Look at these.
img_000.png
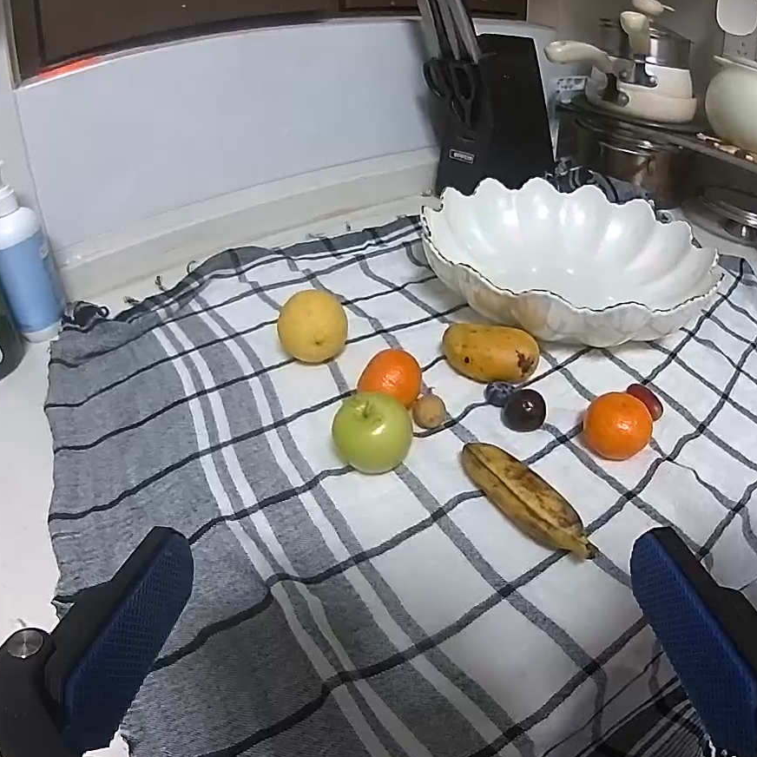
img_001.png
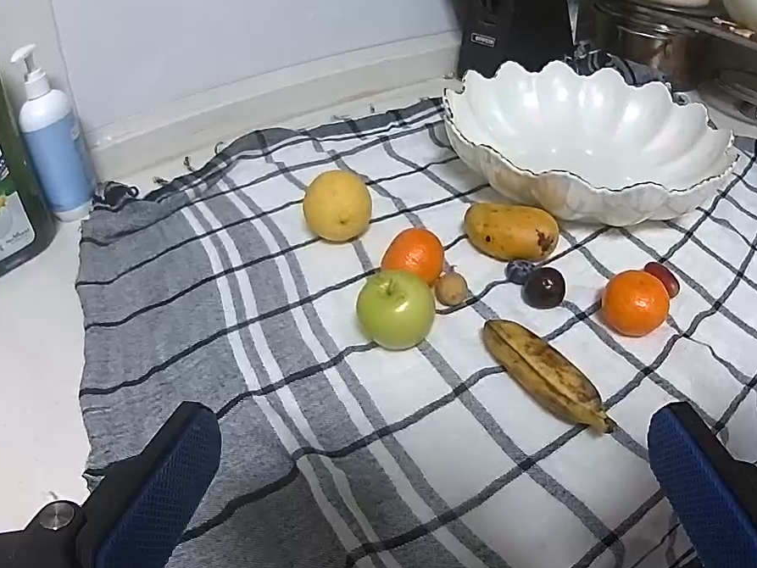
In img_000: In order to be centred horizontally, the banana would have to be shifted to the left.
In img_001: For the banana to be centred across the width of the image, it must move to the left.
